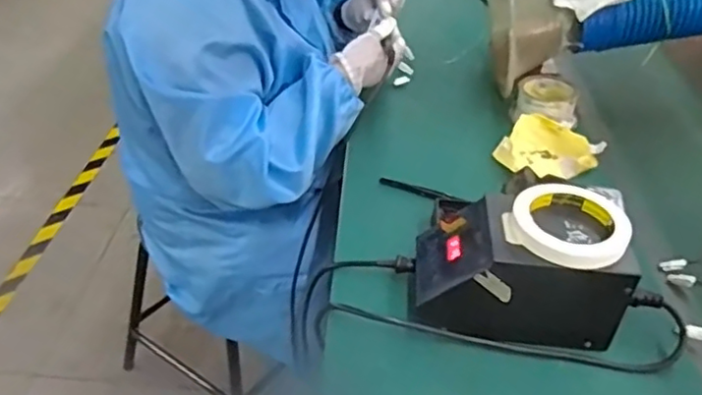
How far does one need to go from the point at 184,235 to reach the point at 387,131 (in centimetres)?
37.7

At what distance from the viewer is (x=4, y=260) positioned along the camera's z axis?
187.0 cm

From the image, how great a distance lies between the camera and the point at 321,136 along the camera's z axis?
86.0 cm

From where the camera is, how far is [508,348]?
60.4cm

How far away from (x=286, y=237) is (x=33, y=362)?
0.907 metres

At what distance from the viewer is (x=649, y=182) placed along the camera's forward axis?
844 millimetres

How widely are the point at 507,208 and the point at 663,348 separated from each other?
0.202 meters

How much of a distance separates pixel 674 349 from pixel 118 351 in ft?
4.377

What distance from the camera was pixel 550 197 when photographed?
0.612 meters

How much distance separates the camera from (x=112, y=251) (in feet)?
5.850

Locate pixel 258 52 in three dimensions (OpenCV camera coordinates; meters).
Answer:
(-0.121, -0.189, 0.826)

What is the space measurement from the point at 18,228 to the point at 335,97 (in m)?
1.531

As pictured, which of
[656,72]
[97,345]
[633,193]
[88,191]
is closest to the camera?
[633,193]

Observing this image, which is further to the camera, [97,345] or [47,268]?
[47,268]

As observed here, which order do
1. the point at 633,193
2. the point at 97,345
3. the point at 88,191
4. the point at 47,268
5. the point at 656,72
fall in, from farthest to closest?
the point at 88,191, the point at 47,268, the point at 97,345, the point at 656,72, the point at 633,193

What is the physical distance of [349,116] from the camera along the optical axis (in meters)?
0.884

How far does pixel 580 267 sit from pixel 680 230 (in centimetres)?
30.3

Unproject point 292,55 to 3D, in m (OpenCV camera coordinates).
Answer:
(-0.081, -0.197, 0.877)

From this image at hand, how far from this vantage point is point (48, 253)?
1770 millimetres

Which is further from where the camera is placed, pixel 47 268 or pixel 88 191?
pixel 88 191

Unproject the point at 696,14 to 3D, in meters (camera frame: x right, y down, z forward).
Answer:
(0.501, -0.266, 0.920)

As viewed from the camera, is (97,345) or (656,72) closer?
(656,72)

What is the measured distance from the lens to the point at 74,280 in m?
1.654
